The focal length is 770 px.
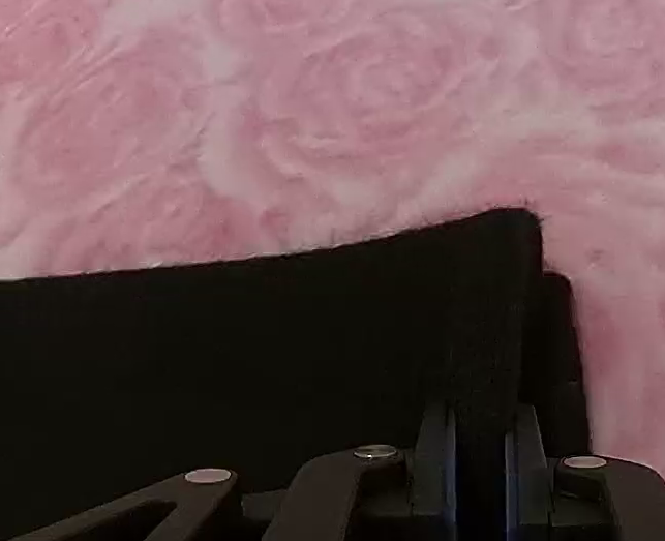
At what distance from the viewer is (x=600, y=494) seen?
0.300 ft

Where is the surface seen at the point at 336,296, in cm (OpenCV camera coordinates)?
(0.1, 0.6, 18.8)

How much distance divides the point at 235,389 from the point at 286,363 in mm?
14

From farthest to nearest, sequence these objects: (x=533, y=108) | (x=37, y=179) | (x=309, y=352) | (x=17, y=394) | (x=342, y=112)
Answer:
(x=37, y=179), (x=342, y=112), (x=533, y=108), (x=17, y=394), (x=309, y=352)

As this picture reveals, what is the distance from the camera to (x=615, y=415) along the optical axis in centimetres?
16.4

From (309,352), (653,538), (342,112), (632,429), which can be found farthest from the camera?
(342,112)

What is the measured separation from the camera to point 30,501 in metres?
0.188

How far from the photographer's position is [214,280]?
20.8 cm

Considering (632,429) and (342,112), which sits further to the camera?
(342,112)

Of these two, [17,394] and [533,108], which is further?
[533,108]

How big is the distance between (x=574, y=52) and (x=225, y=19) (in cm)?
19.4

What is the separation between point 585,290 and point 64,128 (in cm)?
27.8

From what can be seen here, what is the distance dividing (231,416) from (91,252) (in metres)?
0.136

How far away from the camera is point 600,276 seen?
0.637ft

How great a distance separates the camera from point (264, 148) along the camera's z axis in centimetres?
29.5

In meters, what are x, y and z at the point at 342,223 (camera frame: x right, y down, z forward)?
(0.003, -0.015, 0.247)

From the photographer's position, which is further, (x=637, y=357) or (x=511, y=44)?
(x=511, y=44)

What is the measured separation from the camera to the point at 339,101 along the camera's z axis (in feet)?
0.977

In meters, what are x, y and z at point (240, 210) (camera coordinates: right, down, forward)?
(-0.033, -0.021, 0.272)

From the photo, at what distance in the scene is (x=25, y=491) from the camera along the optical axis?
0.627ft

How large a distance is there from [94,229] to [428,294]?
173 mm

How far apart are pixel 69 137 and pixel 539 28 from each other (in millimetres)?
226

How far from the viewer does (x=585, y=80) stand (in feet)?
0.835
